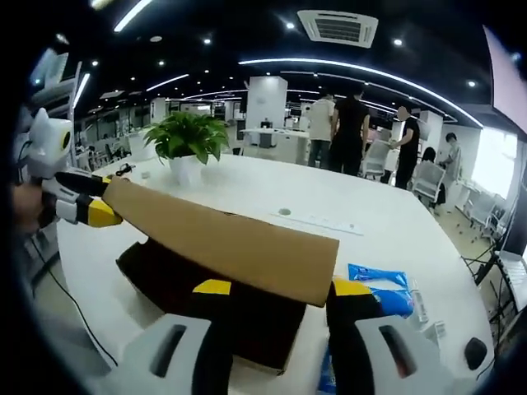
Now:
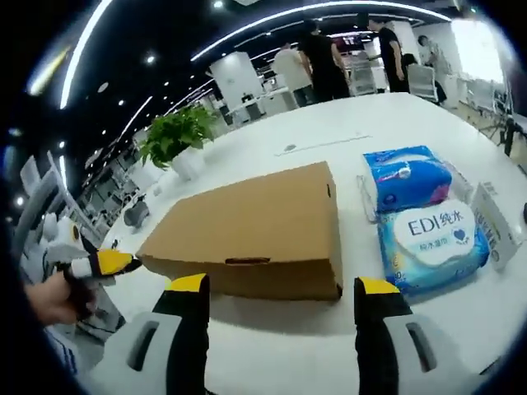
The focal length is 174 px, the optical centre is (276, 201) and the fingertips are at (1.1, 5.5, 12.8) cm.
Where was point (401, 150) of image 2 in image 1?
[382, 272]
